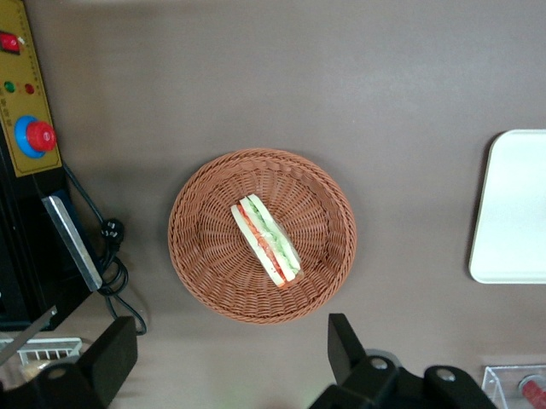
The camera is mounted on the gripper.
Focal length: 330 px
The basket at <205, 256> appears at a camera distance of 56.9 cm.
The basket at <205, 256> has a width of 29.0 cm.
